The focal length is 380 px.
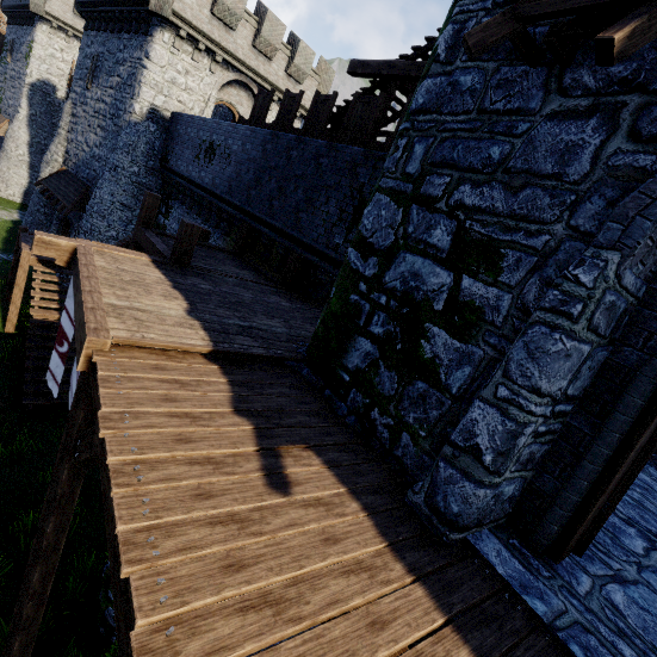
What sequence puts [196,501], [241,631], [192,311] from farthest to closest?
[192,311], [196,501], [241,631]

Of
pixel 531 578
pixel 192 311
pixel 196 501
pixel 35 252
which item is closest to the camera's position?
pixel 196 501

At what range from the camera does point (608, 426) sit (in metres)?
3.56

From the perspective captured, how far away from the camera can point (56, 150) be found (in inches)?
905

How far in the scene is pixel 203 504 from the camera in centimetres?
299

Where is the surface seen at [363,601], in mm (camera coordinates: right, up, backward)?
(248, -1928, -2817)

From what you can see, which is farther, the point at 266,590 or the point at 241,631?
the point at 266,590

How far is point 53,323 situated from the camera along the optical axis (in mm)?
12518

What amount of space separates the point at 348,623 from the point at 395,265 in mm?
3691

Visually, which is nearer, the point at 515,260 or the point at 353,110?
the point at 515,260

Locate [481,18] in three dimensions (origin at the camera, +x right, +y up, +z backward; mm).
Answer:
(1845, 3749, -4398)

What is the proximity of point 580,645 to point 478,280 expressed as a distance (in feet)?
10.3

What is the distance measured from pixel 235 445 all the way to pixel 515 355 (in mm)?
2746

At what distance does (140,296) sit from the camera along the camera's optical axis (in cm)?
589

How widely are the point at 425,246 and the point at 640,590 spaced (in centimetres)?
431

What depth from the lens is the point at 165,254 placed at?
28.2ft

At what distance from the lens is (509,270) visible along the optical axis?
3.76 metres

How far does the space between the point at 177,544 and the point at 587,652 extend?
3234 mm

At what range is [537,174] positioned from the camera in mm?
3664

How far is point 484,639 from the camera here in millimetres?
2906

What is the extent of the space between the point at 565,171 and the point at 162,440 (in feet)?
14.5

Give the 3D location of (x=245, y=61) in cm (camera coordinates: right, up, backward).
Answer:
(-439, 1413, -1941)

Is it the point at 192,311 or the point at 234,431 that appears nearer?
the point at 234,431
